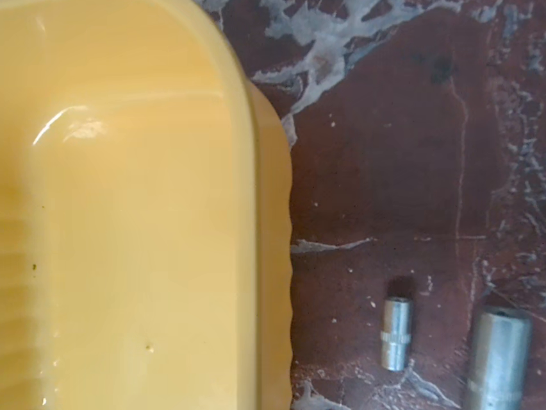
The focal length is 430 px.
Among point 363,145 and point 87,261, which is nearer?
point 363,145

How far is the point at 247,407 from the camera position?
0.11m

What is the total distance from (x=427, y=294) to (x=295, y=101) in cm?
8.7

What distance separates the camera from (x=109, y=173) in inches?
8.14

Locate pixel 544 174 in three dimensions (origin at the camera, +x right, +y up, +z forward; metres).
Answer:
(0.091, 0.009, 0.144)

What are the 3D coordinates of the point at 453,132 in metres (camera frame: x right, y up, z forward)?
(0.064, 0.023, 0.155)

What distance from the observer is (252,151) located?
0.11m

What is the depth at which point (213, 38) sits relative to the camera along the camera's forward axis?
11.6 centimetres

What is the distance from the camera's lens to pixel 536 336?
14.4cm

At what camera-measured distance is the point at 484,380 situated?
0.14 m

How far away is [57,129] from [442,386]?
0.20m

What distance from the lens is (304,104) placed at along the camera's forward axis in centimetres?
17.6

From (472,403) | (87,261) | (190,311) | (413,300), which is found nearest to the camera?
(472,403)

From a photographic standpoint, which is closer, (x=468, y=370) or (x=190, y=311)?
(x=468, y=370)

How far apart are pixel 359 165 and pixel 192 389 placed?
0.386 ft

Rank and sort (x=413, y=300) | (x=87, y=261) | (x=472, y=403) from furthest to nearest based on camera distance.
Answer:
(x=87, y=261) → (x=413, y=300) → (x=472, y=403)

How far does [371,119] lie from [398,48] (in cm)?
2.4

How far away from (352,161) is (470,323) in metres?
0.07

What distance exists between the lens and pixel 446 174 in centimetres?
15.6

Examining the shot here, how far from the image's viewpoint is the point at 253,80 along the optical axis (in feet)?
0.60

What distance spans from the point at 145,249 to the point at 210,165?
0.161ft

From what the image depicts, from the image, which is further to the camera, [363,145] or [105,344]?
[105,344]

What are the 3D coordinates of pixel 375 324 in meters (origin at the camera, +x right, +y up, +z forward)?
(0.040, -0.044, 0.164)
